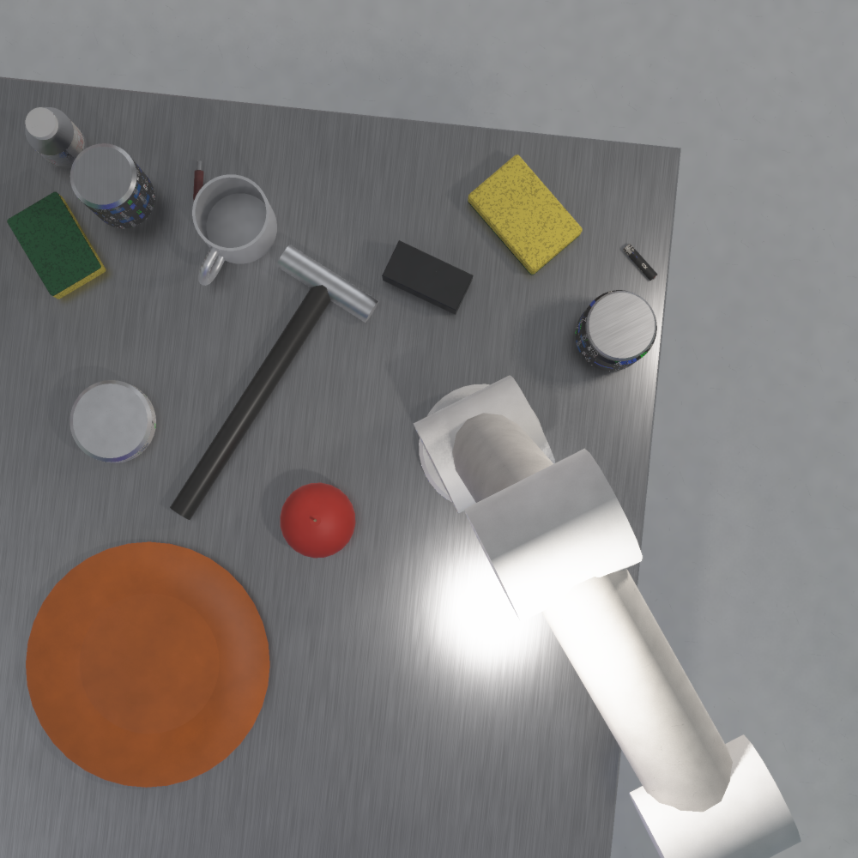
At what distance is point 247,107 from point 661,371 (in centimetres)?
98.3

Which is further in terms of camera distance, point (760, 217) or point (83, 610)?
point (760, 217)

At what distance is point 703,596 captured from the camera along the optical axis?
8.465 feet

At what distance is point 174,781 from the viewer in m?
1.770

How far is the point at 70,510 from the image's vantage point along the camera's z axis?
5.898 ft

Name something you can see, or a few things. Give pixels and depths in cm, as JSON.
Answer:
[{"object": "can", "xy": [112, 185], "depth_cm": 169.1}, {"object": "bottle", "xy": [54, 136], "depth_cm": 171.7}]

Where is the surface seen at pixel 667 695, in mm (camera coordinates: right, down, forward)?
(190, 212, 1363)

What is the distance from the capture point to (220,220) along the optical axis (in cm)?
180.8

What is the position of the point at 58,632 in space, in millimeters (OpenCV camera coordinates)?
(-384, 211, 1781)

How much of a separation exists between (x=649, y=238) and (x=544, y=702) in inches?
19.64

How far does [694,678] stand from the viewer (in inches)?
101.35

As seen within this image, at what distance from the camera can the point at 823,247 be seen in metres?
2.606

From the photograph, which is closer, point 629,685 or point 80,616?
point 629,685

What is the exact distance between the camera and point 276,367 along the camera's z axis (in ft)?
5.840

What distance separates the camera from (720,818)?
1384 millimetres

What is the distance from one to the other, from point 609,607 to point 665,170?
0.641m

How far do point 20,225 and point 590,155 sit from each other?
0.601 metres

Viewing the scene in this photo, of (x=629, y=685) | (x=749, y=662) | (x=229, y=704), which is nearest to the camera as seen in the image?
(x=629, y=685)
